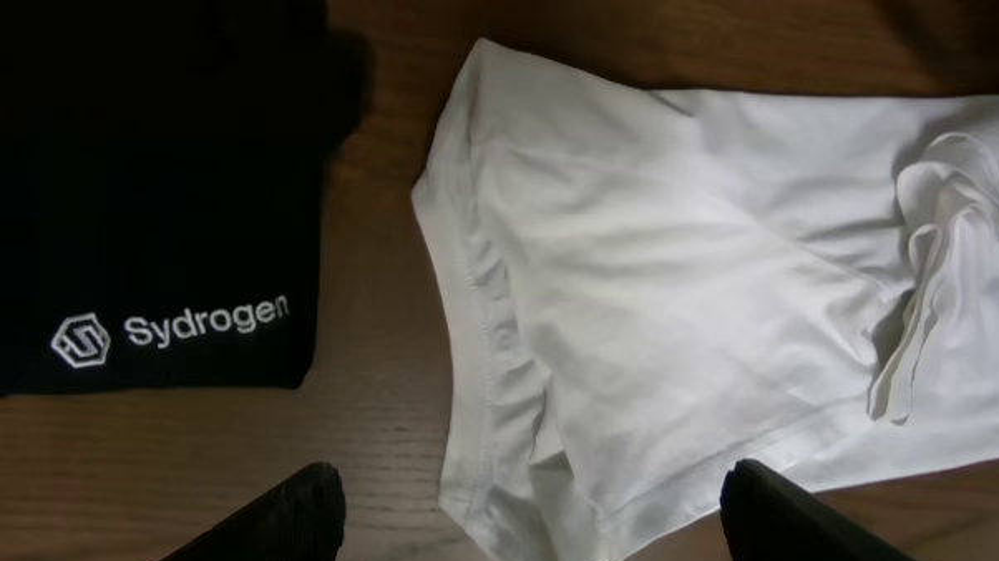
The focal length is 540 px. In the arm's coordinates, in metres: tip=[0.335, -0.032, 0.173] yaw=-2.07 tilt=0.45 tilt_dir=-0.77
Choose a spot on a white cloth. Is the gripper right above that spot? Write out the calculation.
White cloth: pixel (666, 233)
Going straight down, the gripper lands at: (486, 358)
Offset right in the image ≈ 0.093 m
Offset up in the image ≈ 0.066 m
Image right, in the arm's axes = (cos(yaw), sin(yaw)) = (cos(-2.07), sin(-2.07)) = (-0.479, -0.878)
Image up, in the arm's axes = (-sin(yaw), cos(yaw)) = (0.878, -0.479)
Move = offset right × image right + offset up × image up = 0.093 × (-0.479, -0.878) + 0.066 × (0.878, -0.479) = (0.013, -0.113) m
New position = tip + move = (0.335, -0.032) + (0.013, -0.113) = (0.348, -0.145) m
Length of the move = √(0.013² + (-0.113)²) = 0.114 m
Lined up (within 0.02 m)? 0.114 ≥ 0.02, so no
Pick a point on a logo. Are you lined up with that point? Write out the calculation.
Logo: pixel (78, 341)
Going straight down, the gripper lands at: (486, 358)
Offset right in the image ≈ -0.163 m
Offset up in the image ≈ 0.013 m
Image right, in the arm's axes = (cos(yaw), sin(yaw)) = (cos(-2.07), sin(-2.07)) = (-0.479, -0.878)
Image up, in the arm's axes = (-sin(yaw), cos(yaw)) = (0.878, -0.479)
Move = offset right × image right + offset up × image up = -0.163 × (-0.479, -0.878) + 0.013 × (0.878, -0.479) = (0.089, 0.137) m
New position = tip + move = (0.335, -0.032) + (0.089, 0.137) = (0.424, 0.105) m
Length of the move = √(0.089² + 0.137²) = 0.163 m
Lined up (within 0.02 m)? 0.163 ≥ 0.02, so no
